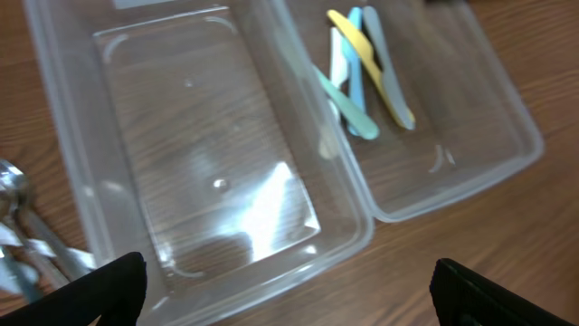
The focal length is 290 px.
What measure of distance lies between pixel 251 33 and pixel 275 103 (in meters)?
0.096

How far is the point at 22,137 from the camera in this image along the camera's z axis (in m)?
0.285

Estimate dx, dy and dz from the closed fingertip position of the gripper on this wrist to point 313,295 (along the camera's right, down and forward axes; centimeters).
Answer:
(2.4, 9.8, 19.8)

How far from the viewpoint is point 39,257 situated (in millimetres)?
262

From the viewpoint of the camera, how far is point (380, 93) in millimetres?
363

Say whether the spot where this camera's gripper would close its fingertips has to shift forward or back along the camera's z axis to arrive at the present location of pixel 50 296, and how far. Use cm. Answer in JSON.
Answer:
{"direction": "back", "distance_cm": 3.1}

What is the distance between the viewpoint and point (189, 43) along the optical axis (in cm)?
33.7

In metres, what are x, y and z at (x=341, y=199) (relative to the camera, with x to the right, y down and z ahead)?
(0.043, 0.031, 0.253)

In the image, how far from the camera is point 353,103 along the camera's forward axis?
340 mm

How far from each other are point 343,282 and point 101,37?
1.212ft

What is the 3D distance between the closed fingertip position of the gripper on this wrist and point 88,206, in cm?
16.4

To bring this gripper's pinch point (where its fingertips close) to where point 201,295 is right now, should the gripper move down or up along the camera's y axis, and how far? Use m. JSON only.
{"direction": "down", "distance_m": 0.084}

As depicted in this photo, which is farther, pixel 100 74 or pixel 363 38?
pixel 363 38

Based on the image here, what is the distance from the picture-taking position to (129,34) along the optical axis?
328 mm

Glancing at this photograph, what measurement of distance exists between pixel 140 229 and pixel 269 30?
0.869 feet

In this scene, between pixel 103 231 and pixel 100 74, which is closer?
pixel 103 231

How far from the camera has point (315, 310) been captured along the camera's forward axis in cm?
29.0

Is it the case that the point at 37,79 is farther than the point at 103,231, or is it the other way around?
the point at 37,79

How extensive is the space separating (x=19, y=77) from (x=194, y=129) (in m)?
0.185

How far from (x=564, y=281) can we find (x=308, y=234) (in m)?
0.311

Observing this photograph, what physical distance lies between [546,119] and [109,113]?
54.2 centimetres

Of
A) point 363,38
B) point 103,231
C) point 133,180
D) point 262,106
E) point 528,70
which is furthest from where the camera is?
point 528,70

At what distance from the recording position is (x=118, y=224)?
22.0 centimetres

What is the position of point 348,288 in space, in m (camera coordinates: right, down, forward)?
(0.059, 0.127, 0.301)

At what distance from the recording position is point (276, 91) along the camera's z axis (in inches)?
13.35

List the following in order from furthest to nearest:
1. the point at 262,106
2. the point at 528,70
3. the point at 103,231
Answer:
the point at 528,70, the point at 262,106, the point at 103,231

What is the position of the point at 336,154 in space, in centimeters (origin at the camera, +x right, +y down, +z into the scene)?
(3.7, -0.8, 24.4)
